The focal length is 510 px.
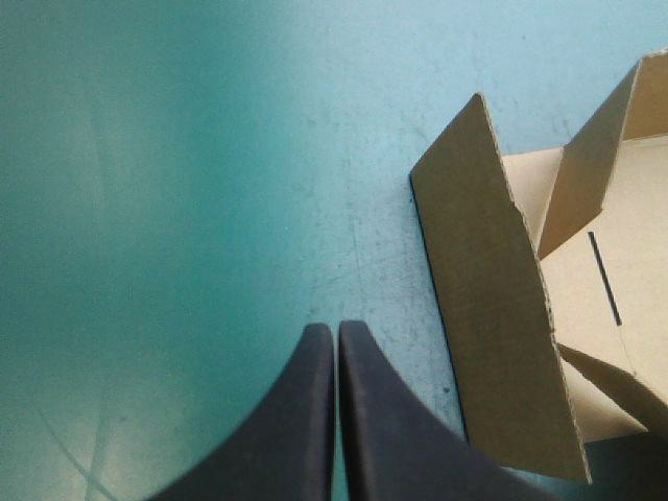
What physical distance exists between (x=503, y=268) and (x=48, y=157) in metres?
0.290

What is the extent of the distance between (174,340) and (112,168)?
120mm

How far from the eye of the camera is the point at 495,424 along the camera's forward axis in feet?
0.857

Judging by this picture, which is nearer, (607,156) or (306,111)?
(607,156)

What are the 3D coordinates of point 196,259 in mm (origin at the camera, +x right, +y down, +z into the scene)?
(-83, 22, 321)

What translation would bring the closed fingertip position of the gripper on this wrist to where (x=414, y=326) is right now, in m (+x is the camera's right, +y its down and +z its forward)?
(0.049, 0.029, 0.189)

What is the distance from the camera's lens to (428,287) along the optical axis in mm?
316

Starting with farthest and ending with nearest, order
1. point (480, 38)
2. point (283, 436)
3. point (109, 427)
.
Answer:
point (480, 38) > point (109, 427) > point (283, 436)

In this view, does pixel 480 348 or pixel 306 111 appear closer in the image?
pixel 480 348

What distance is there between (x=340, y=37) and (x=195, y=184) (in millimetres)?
145

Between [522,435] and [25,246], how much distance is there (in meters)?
0.302

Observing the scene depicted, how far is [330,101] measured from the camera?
35.0 cm

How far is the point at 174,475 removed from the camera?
0.289 m

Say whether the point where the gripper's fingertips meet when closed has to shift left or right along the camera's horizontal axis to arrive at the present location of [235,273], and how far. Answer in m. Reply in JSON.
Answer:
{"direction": "left", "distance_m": 0.060}

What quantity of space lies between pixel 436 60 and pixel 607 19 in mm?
125

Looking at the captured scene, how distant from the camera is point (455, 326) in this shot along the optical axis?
29.3cm

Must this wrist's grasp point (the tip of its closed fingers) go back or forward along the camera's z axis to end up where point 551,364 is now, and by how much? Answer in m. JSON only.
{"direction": "forward", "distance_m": 0.091}

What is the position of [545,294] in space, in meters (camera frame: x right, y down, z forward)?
(0.087, 0.029, 0.211)

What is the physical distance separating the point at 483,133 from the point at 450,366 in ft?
0.461

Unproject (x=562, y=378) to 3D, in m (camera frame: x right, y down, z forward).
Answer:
(0.092, 0.061, 0.207)

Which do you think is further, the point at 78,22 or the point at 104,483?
the point at 78,22

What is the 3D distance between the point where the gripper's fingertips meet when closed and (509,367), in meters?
0.152

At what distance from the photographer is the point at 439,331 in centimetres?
30.9

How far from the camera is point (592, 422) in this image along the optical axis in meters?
0.291

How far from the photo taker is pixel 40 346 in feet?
1.011

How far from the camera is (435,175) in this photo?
0.297 m

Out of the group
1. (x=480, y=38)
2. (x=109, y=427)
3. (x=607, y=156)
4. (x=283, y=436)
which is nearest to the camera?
(x=283, y=436)
